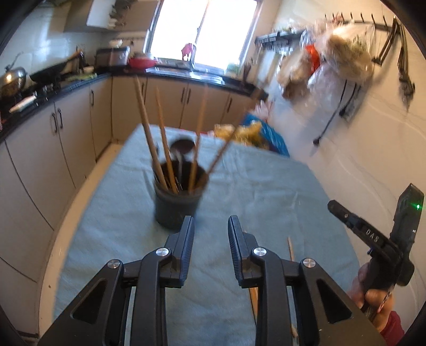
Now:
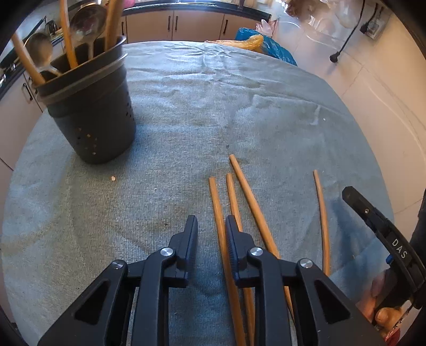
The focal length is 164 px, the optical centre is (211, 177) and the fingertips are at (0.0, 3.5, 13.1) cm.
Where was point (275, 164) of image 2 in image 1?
[266, 235]
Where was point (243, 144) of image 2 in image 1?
[249, 225]
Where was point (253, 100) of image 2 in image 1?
[254, 197]
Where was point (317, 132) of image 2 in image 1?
[292, 213]
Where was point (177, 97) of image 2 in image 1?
[213, 194]
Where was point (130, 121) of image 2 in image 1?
[192, 206]
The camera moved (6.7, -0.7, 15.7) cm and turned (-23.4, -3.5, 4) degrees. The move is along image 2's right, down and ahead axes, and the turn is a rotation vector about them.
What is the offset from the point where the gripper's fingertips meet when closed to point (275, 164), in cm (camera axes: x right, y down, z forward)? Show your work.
Same point in image 1: (266, 235)
Lens distortion: small
Corrected for the turn = (266, 235) rotated by (23.4, 3.5, -4) degrees = (276, 162)
Disparity in y = 162 - 164 = -2 px, too small to triangulate
Estimated depth: about 16.7 cm
Right of the camera: about 6.9 cm
Down from the camera: about -1.4 cm
From the fingertips = (right, down, depth) - fingertips = (6.9, -1.4, 16.7) - (0.0, 3.5, 13.1) = (6.9, -4.9, 3.6) cm
Between the fingers? no
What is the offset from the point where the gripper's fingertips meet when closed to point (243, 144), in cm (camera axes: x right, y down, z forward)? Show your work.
Same point in image 1: (249, 225)
Lens distortion: too large to triangulate
Estimated depth: about 17.1 cm
Right of the camera: about 3.4 cm
Down from the camera: about -3.6 cm
From the fingertips = (right, down, depth) - fingertips = (3.4, -3.6, 17.1) - (0.0, 3.5, 13.1) = (3.4, -7.1, 4.0) cm
Between the fingers? no
